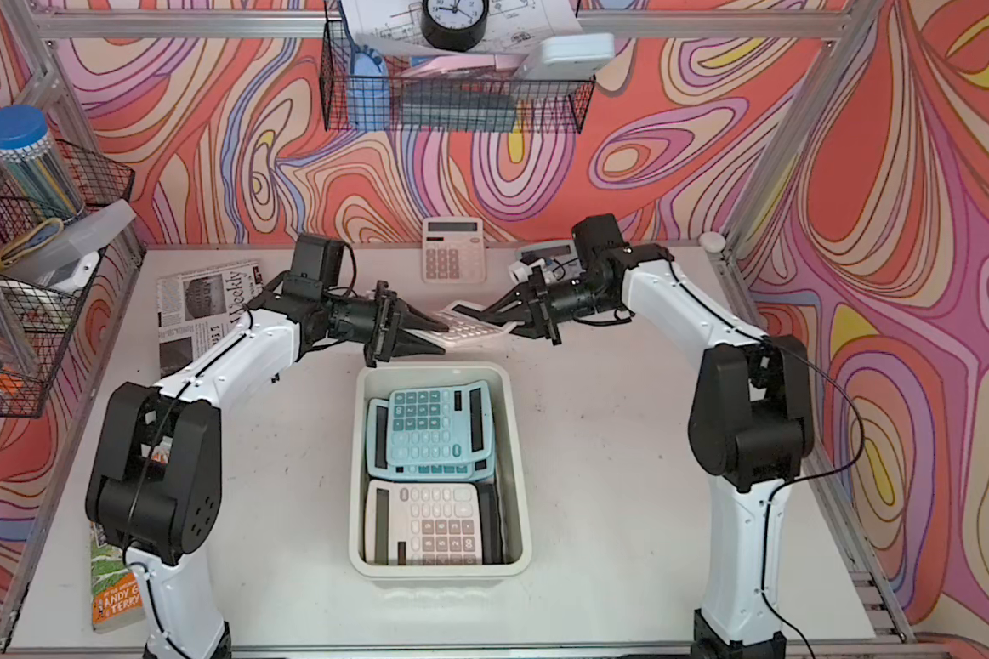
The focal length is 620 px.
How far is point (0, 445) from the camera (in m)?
0.863
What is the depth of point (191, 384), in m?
0.540
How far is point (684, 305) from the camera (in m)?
0.657
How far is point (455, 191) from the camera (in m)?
1.174
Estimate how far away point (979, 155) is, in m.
0.721
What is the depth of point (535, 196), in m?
1.189
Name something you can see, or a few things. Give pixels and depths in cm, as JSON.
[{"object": "black calculator", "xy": [490, 505], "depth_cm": 81.3}, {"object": "pink calculator behind box", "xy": [406, 521], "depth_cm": 79.8}, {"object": "white stapler in basket", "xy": [67, 265], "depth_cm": 73.7}, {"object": "white plastic storage box", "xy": [439, 496], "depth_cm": 82.0}, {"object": "white rounded device", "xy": [559, 52], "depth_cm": 71.9}, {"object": "pink calculator", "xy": [459, 241], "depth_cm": 120.4}]
